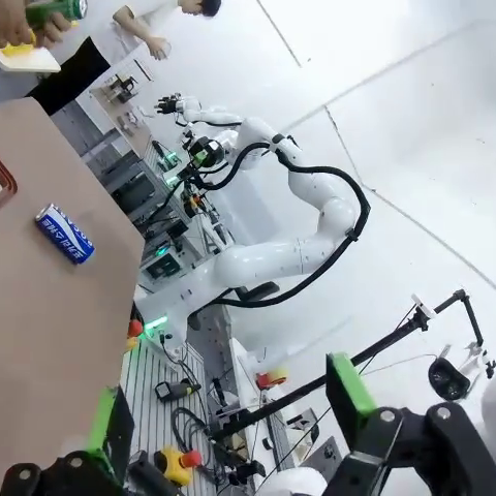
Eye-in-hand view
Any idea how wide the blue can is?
0.061 metres
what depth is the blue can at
0.740 metres
